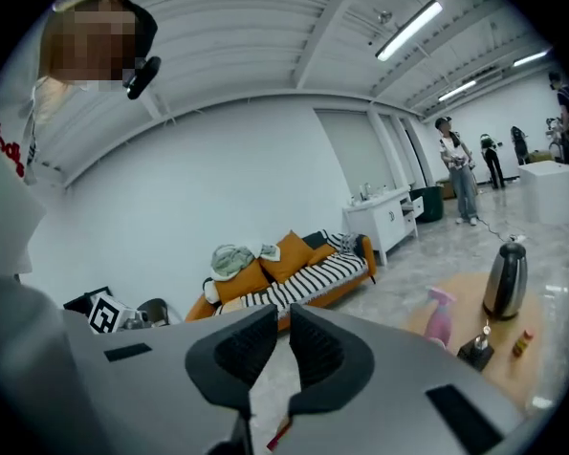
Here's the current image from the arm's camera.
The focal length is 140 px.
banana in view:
N
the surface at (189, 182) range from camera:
1.56 meters
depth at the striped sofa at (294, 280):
1.37 meters
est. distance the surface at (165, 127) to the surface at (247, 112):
1.21 meters
